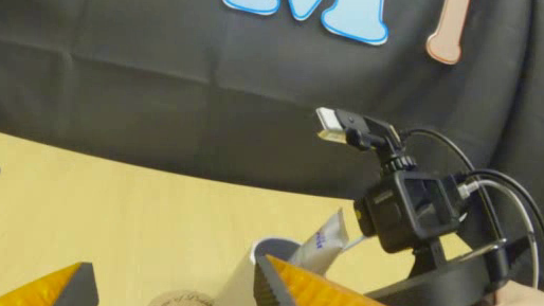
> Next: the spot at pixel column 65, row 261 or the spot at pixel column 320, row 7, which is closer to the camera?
The spot at pixel column 65, row 261
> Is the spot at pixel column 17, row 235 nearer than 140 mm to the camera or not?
No
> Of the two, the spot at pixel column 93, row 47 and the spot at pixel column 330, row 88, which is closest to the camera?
The spot at pixel column 93, row 47
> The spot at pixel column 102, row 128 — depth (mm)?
740 mm
